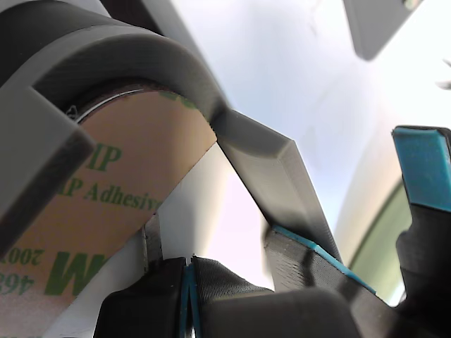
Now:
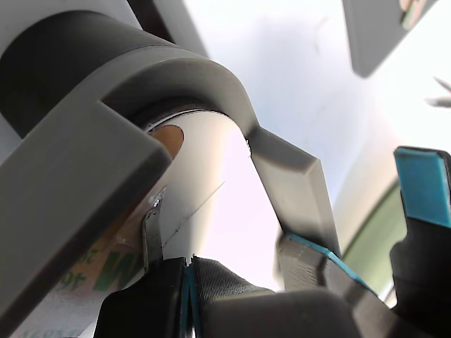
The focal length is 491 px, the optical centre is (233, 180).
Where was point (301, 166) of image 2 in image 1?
[274, 149]
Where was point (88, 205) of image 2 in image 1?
[5, 200]
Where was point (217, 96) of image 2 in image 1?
[170, 75]
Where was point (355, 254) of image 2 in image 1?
[371, 245]
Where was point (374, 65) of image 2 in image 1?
[378, 48]
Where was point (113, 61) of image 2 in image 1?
[50, 45]
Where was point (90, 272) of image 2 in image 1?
[37, 274]
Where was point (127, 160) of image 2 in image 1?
[45, 147]
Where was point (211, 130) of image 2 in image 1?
[164, 113]
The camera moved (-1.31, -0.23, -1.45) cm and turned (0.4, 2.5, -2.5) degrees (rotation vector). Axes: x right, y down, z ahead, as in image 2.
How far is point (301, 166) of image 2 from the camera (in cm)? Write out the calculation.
Same point in image 1: (274, 149)
Lens distortion: small
Corrected for the turn = (274, 149) rotated by (-0.4, -2.5, 2.5) degrees = (254, 154)
Parallax in x = 254 - 301 = -47 px
Pixels from centre = 254 - 233 = 21 px
Depth = (focal length * move right - pixels from centre * move ahead) / parallax = (491 * (-1.31) - 21 * (-1.45)) / (-47) = (-643.21 - (-30.45)) / (-47) = -612.76 / (-47) = 13.0 cm
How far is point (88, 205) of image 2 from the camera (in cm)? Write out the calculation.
Same point in image 1: (5, 200)
Lens distortion: too large to triangulate
Estimated depth: about 7.8 cm
